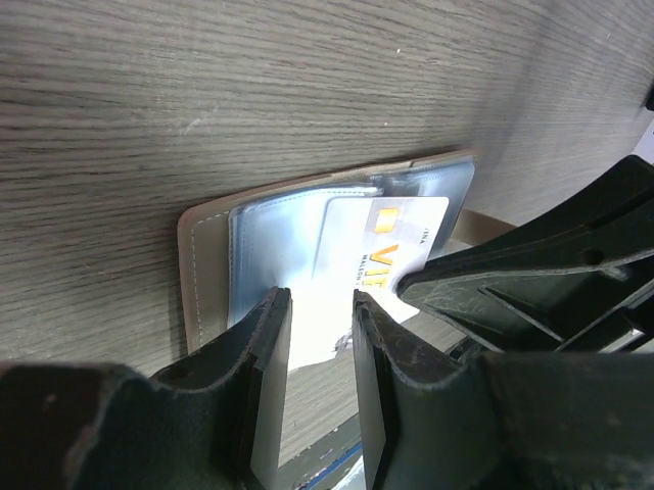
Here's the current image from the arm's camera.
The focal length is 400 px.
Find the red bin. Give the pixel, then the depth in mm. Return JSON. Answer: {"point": null, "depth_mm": null}
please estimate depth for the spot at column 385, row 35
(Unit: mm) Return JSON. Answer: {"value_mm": 129}
